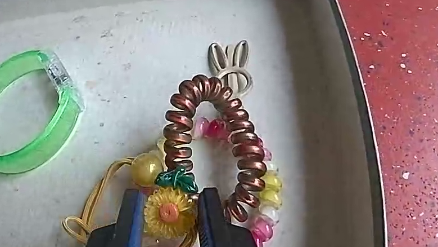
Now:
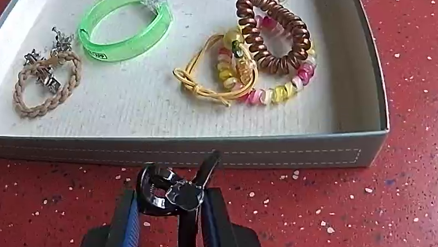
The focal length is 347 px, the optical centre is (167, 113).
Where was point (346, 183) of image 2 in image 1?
out of view
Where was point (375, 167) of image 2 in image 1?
out of view
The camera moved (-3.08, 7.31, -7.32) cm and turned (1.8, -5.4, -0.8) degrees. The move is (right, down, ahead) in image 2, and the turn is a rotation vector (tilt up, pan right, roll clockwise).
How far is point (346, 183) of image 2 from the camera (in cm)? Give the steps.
Match in image 1: out of view, so can't triangulate
Estimated depth: about 15.8 cm
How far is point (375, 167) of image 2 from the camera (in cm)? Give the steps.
Match in image 1: out of view, so can't triangulate
Estimated depth: about 15.7 cm
